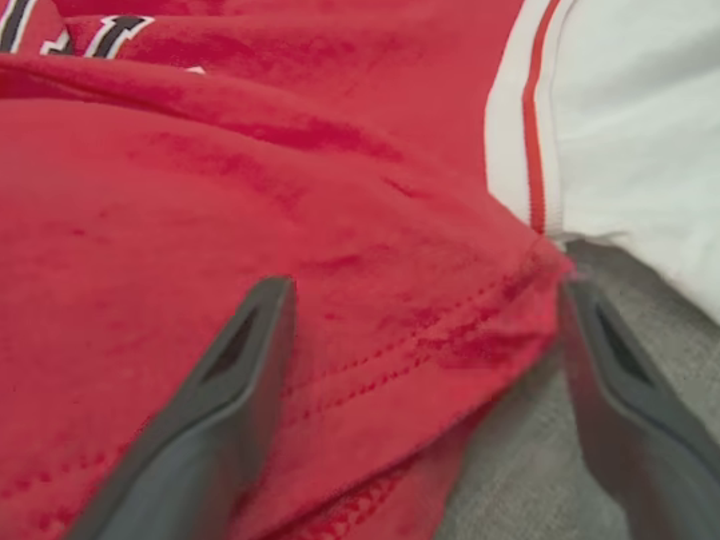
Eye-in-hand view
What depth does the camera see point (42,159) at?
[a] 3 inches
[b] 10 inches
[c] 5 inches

c

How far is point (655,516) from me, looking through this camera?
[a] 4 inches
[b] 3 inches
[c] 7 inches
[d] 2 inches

b

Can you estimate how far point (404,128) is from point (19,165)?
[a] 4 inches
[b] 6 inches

a

